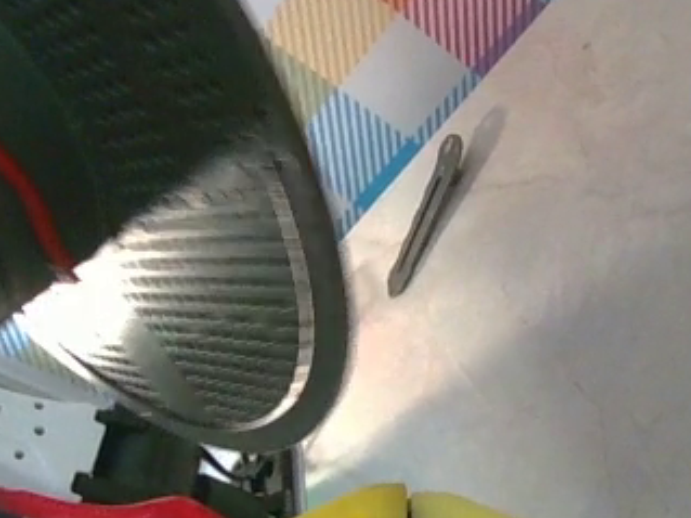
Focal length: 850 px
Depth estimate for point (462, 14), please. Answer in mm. Around 738mm
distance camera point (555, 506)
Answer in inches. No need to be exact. Around 16in
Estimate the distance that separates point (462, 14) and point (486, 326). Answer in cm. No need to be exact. Around 33cm
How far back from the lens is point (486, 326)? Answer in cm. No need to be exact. Around 54cm
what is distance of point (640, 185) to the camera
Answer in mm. Around 477mm
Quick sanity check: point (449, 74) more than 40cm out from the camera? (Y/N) Y
